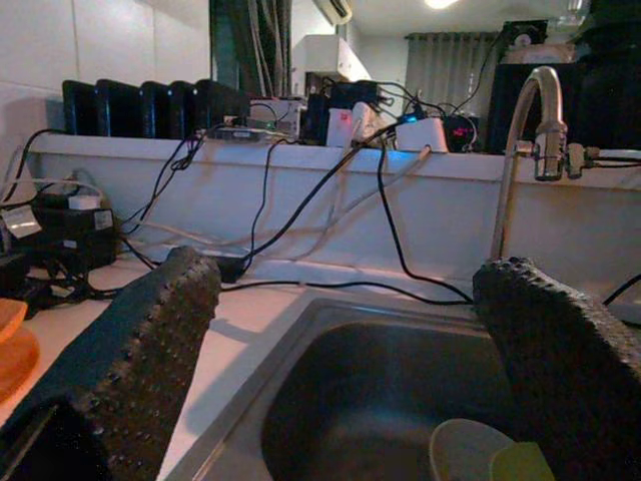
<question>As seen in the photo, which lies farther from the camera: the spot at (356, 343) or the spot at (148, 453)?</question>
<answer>the spot at (356, 343)</answer>
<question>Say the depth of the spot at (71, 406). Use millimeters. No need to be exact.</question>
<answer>approx. 54 mm</answer>
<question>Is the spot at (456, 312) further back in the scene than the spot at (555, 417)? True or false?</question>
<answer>true</answer>
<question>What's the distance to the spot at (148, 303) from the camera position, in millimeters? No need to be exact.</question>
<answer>approx. 71 mm</answer>
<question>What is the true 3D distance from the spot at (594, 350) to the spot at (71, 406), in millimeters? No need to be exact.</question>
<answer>approx. 80 mm</answer>
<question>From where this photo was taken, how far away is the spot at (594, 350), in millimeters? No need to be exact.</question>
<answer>approx. 66 mm</answer>
